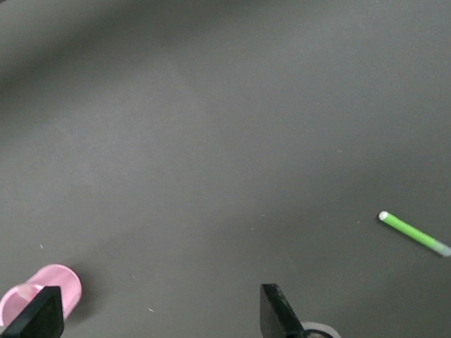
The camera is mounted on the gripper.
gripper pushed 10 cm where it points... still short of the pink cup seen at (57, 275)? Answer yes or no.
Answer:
yes
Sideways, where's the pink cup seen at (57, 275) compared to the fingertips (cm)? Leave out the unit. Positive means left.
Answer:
18.3
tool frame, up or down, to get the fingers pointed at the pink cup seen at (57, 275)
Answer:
down
